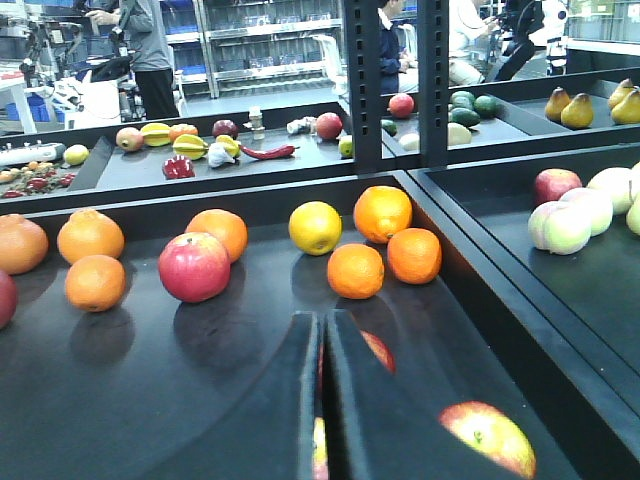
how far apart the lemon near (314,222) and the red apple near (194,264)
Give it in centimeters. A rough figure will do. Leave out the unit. 19
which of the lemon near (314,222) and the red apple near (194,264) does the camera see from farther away lemon
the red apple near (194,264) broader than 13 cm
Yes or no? No
